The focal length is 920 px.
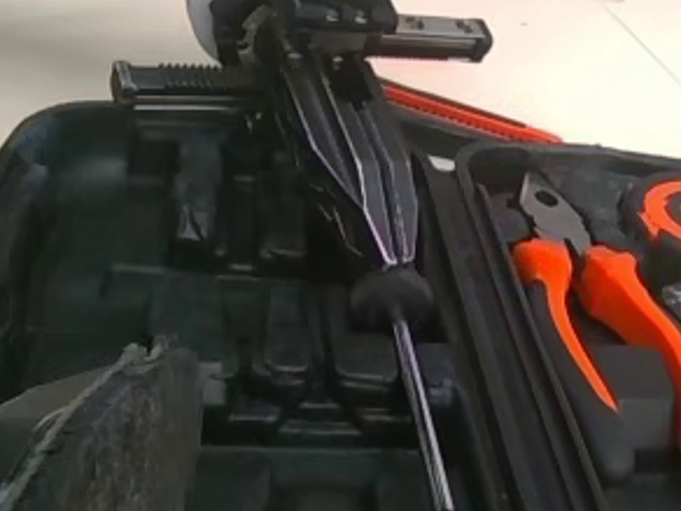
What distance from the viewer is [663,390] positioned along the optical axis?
0.821 feet

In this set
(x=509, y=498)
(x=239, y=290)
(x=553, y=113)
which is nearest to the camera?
(x=509, y=498)

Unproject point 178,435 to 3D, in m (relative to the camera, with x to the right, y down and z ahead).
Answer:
(-0.016, 0.018, 0.095)

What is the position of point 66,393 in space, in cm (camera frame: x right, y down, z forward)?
(-2.3, 1.2, 7.9)

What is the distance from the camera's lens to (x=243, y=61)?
1.072 ft

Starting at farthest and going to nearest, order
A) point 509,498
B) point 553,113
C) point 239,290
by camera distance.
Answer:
1. point 553,113
2. point 239,290
3. point 509,498

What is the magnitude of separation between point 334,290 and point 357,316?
0.55 inches

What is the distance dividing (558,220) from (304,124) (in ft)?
0.334

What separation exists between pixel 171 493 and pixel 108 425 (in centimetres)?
1.6

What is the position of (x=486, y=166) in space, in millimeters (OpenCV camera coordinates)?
(56, -34, 346)

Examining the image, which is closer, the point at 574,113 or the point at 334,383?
the point at 334,383

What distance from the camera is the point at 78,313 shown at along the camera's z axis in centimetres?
27.0

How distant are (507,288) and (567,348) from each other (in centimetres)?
3.1

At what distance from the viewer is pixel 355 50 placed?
30.3 cm

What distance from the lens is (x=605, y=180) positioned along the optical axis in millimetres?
355

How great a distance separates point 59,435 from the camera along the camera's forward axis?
2.81 inches

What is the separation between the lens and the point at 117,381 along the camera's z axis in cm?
8.3

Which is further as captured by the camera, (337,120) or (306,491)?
(337,120)

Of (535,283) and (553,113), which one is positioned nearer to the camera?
(535,283)

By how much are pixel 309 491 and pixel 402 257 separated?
0.277 ft

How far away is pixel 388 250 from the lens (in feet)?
0.891

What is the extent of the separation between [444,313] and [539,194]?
0.095 meters

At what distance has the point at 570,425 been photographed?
225 mm
